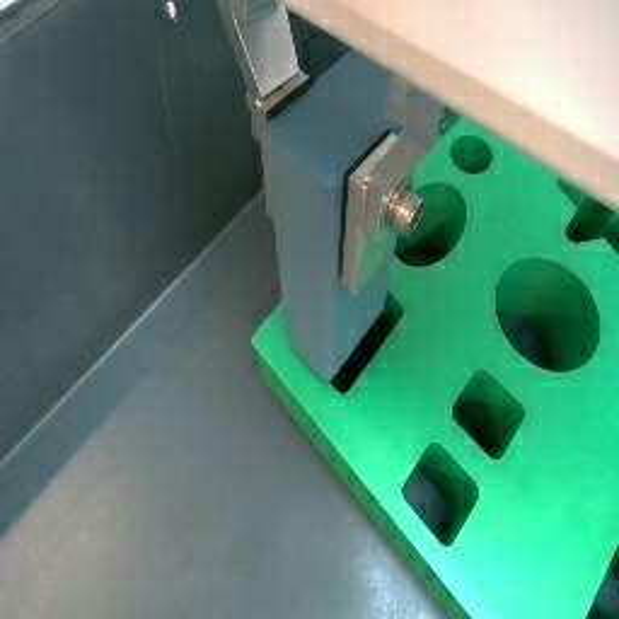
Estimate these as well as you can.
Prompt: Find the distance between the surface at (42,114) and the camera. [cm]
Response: 18.4 centimetres

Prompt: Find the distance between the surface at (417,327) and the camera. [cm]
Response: 20.2 centimetres

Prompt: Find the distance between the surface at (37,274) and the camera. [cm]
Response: 21.5 centimetres

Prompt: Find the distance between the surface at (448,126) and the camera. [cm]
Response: 26.0 centimetres

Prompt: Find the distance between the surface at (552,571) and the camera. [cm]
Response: 15.7 centimetres

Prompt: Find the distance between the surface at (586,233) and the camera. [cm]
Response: 25.0 centimetres

